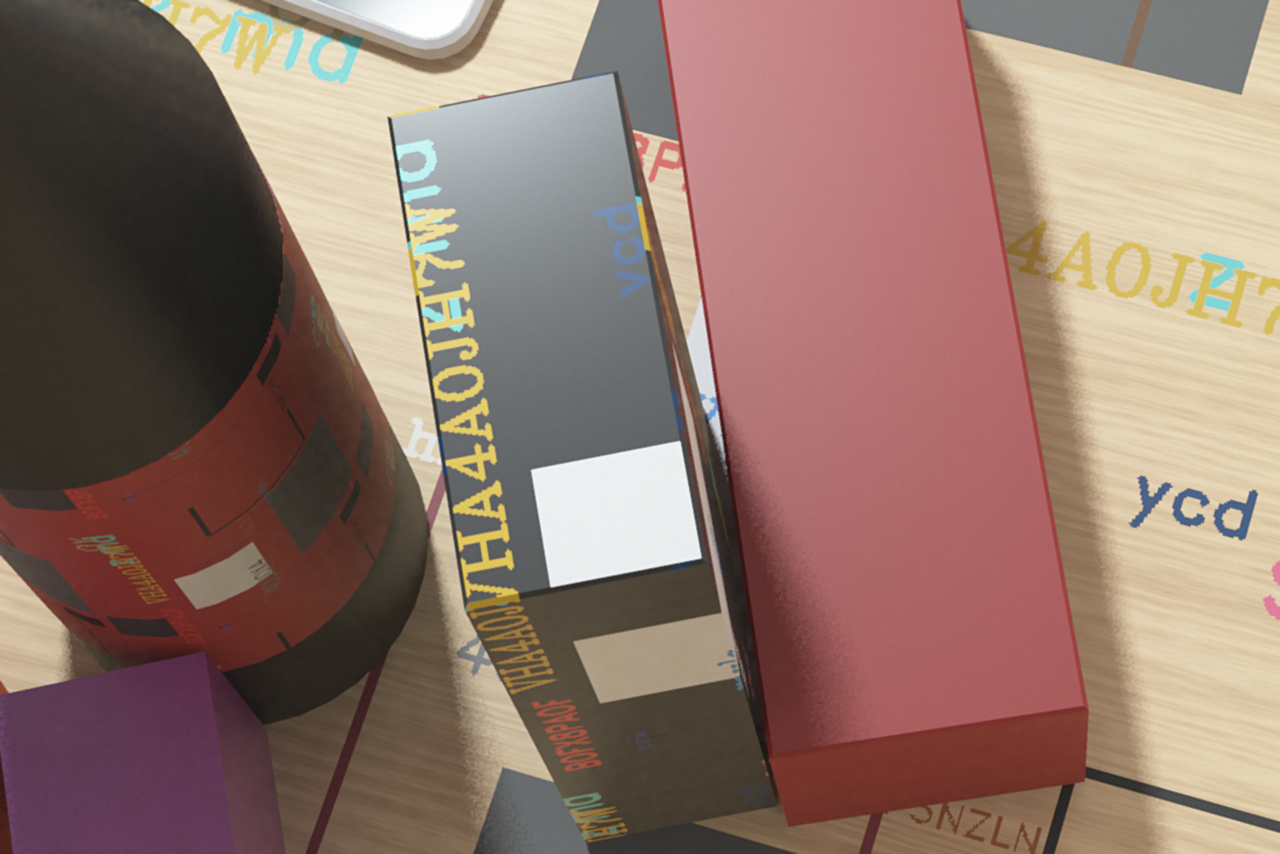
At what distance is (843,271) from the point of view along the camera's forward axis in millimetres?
679

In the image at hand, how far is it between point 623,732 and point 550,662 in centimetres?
5.1

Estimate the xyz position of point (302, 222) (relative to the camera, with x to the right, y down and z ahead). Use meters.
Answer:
(-0.072, -0.043, 0.755)

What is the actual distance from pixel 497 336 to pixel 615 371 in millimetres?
20

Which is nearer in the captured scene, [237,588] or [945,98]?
[237,588]

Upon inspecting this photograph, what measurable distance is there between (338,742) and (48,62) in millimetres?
233

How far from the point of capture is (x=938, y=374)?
0.670 meters

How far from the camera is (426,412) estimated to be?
2.419 feet

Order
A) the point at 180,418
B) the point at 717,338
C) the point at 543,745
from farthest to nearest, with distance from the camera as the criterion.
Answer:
the point at 717,338 → the point at 543,745 → the point at 180,418

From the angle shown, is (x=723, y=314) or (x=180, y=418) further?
(x=723, y=314)

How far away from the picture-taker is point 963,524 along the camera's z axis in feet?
2.163

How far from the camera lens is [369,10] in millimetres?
761

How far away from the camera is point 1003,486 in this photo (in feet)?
2.169

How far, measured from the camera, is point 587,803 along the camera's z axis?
0.674 m

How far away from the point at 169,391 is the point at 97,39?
0.061 meters

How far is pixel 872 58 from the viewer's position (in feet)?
2.274

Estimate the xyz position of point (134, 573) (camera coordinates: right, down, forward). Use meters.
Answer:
(-0.088, 0.026, 0.621)

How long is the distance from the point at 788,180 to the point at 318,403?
0.380 feet

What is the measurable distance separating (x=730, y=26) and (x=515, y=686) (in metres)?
0.165

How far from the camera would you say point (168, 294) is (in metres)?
0.543

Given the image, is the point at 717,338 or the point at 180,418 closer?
the point at 180,418

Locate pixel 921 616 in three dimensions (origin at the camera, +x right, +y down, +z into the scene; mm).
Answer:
(52, 35, 654)

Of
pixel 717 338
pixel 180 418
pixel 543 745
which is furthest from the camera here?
pixel 717 338
